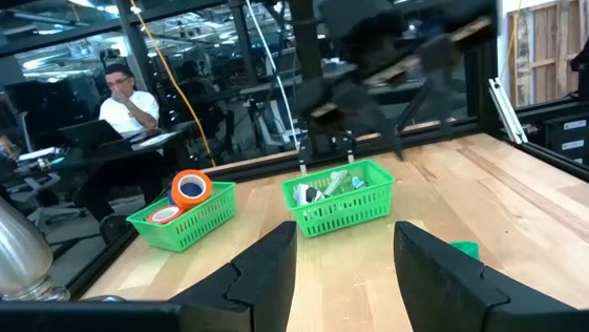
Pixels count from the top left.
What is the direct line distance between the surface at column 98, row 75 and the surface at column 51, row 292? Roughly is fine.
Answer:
355 cm.
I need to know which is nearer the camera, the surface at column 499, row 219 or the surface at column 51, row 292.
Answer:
The surface at column 51, row 292.
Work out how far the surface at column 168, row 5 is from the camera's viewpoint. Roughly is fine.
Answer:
304 cm.
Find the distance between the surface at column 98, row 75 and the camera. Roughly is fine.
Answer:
333 cm.
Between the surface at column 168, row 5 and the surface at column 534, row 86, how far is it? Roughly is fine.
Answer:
340 cm.
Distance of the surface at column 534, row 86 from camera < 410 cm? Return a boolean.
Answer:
True
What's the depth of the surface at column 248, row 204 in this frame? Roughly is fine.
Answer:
66 cm.
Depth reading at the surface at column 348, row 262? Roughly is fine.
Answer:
41 cm.
